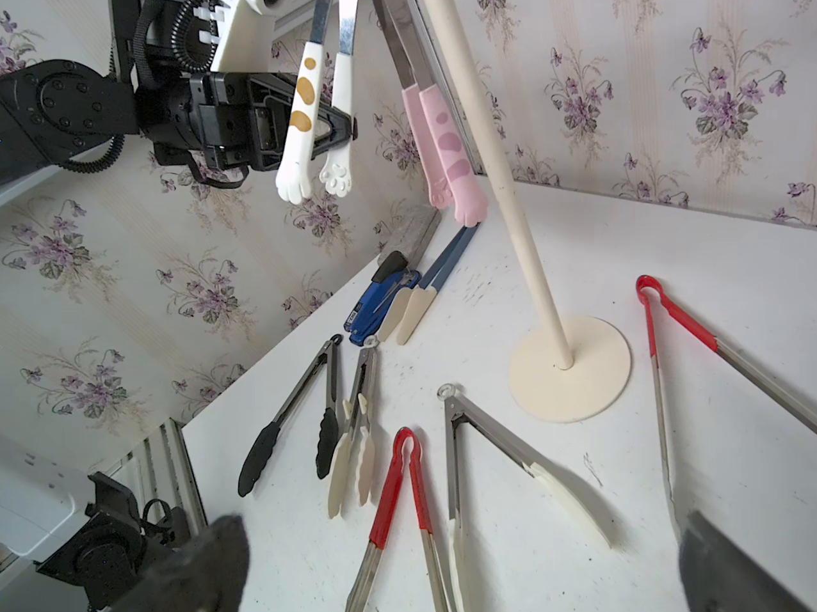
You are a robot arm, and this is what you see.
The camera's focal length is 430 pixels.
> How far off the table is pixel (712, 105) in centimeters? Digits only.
11
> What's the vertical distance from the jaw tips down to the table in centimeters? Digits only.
31
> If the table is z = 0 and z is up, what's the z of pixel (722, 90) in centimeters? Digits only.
13
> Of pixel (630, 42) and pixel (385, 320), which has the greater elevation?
pixel (630, 42)
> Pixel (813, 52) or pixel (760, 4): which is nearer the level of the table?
pixel (813, 52)
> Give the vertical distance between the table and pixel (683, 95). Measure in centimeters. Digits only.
13
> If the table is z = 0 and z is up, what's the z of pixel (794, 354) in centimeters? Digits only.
0
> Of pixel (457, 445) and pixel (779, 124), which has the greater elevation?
pixel (779, 124)
